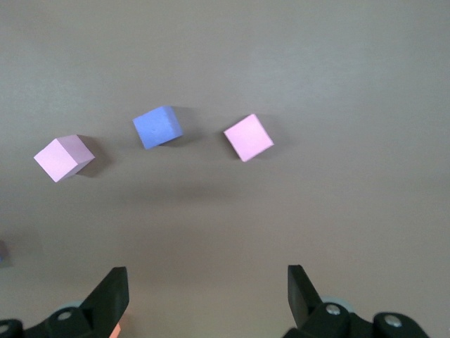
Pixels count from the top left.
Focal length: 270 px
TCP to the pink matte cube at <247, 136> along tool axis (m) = 0.310
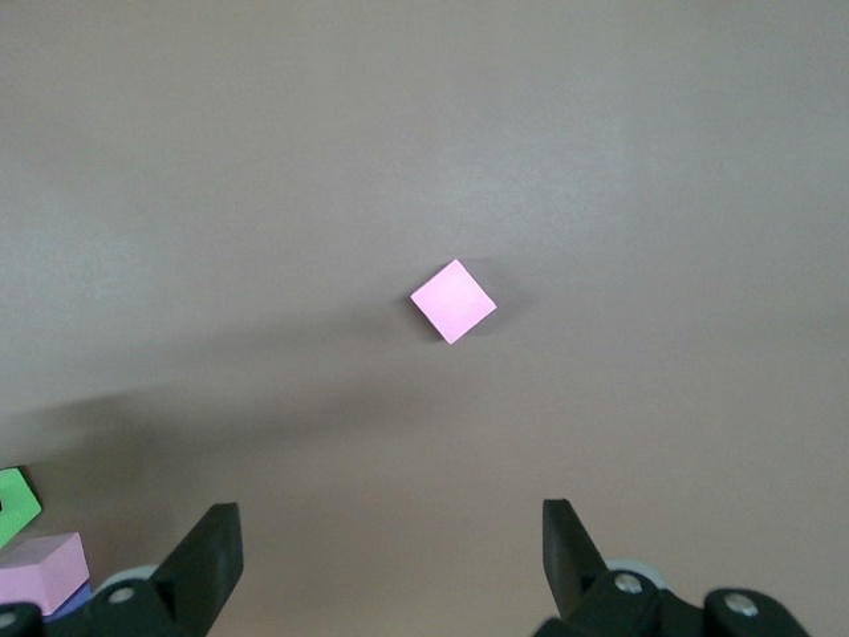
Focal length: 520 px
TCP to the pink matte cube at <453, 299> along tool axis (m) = 0.347
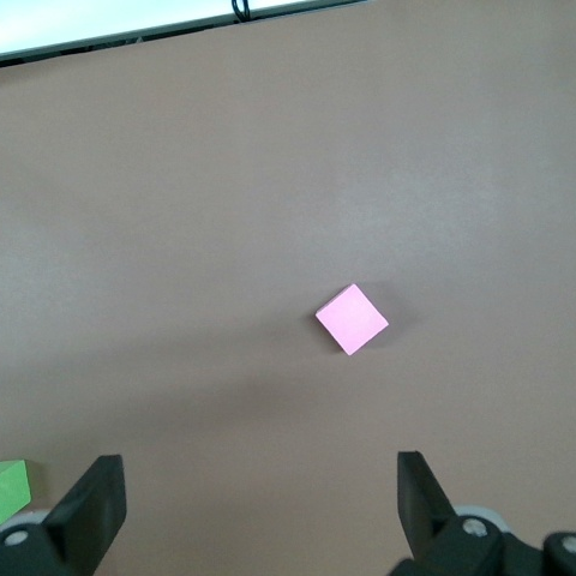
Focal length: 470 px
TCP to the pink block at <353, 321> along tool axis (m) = 0.377
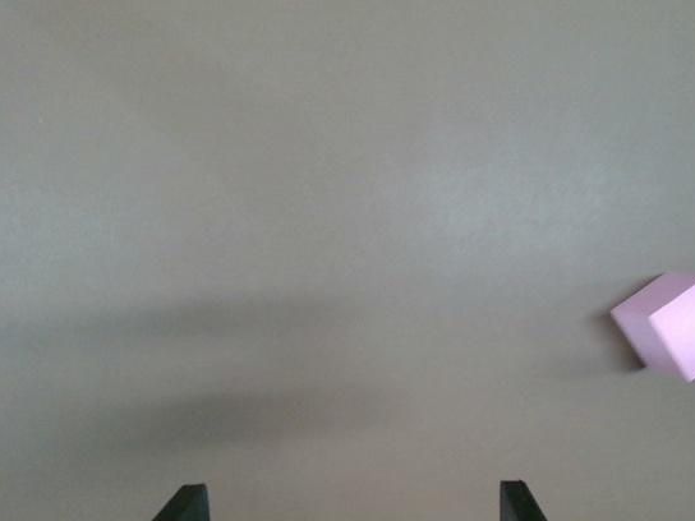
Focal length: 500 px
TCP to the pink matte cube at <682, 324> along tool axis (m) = 0.211
